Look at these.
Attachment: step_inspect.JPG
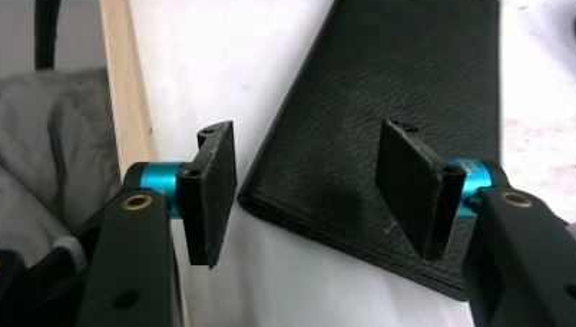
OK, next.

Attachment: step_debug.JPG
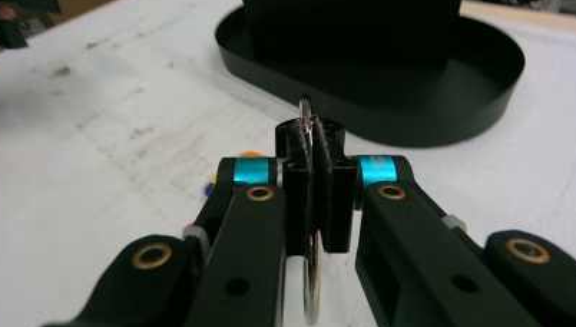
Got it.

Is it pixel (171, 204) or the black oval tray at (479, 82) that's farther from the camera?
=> Comparing pixel (171, 204) with the black oval tray at (479, 82), the object at greater depth is the black oval tray at (479, 82).
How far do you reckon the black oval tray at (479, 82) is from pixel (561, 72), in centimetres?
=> The real-world distance between the black oval tray at (479, 82) and pixel (561, 72) is approximately 6.4 cm.
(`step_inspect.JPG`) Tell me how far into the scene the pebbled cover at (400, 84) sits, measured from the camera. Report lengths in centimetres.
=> The pebbled cover at (400, 84) sits 15.5 cm from the camera.
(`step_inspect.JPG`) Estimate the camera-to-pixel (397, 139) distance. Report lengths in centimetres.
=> The z-distance from the camera to pixel (397, 139) is 9.2 cm.
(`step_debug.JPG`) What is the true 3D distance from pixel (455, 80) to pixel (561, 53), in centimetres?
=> A string stretched from pixel (455, 80) to pixel (561, 53) would measure 9.7 cm.
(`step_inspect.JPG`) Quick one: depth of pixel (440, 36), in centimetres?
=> Relative to the camera, pixel (440, 36) sits at a depth of 17.8 cm.
